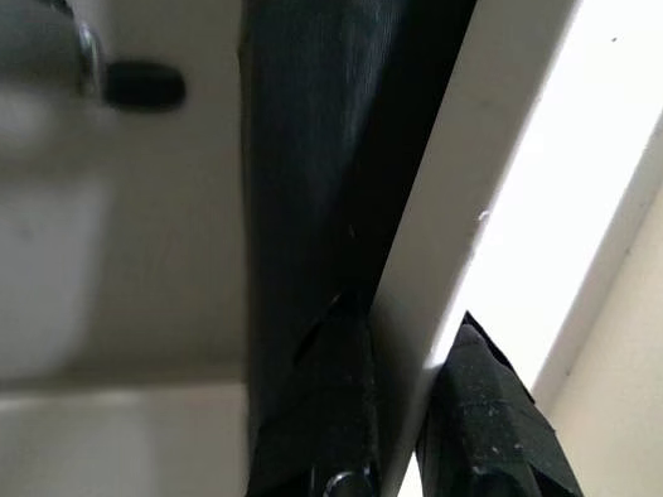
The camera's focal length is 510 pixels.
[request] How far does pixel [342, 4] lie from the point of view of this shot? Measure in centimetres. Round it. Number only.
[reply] 10
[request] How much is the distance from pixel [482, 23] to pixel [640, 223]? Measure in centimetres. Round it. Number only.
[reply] 10
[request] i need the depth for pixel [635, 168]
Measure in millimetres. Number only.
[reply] 132
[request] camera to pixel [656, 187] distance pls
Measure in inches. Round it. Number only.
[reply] 5
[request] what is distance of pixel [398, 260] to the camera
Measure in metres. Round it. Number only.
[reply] 0.08
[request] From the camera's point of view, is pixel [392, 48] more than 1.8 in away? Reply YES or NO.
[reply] YES.
